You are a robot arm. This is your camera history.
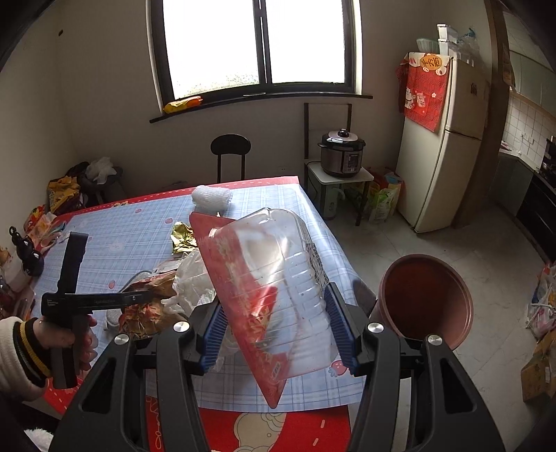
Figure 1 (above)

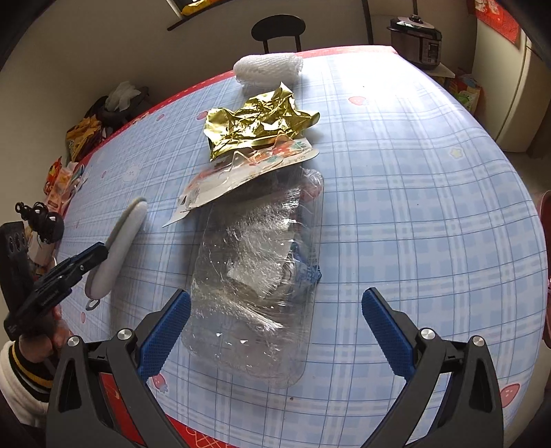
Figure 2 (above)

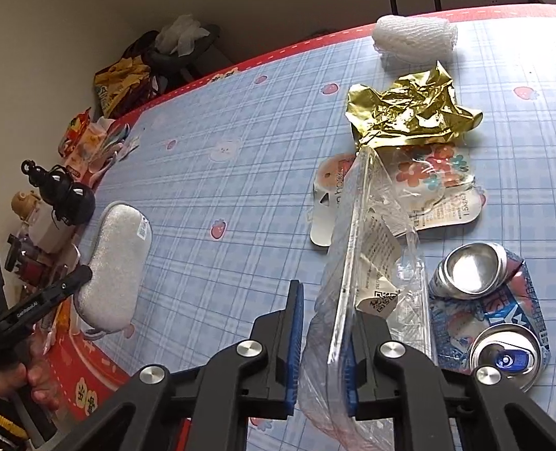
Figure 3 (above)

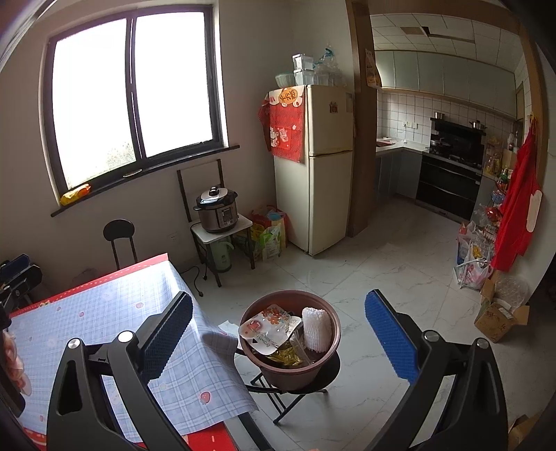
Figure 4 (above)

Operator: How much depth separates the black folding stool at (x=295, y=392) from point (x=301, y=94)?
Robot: 66.0 cm
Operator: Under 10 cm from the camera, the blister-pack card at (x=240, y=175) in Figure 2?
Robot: No
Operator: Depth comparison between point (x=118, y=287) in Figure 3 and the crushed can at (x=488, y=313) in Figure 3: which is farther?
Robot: Point (x=118, y=287) in Figure 3
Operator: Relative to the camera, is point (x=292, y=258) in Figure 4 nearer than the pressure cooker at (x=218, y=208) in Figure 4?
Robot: No
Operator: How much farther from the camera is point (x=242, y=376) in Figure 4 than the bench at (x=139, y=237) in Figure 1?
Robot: 39.7 cm
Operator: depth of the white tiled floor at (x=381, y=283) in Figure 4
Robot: 147.2 cm
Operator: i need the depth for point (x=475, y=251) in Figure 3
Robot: 20.3 cm
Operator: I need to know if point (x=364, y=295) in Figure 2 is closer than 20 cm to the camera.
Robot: Yes
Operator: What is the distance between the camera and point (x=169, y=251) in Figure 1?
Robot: 47.8 cm
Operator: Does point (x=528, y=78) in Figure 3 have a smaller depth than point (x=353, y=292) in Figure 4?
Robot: Yes
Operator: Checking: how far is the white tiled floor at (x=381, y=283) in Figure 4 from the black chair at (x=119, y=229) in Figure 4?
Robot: 183.9 cm
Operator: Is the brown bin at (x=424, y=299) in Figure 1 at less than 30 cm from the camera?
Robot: No
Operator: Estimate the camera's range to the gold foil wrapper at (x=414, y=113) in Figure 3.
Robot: 29.9 cm
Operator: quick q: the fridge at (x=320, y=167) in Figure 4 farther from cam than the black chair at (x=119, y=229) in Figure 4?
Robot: Yes
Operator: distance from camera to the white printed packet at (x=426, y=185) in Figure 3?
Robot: 26.6 cm
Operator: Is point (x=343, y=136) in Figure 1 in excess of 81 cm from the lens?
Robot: Yes
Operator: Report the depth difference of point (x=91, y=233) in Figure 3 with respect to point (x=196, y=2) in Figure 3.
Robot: -48.5 cm
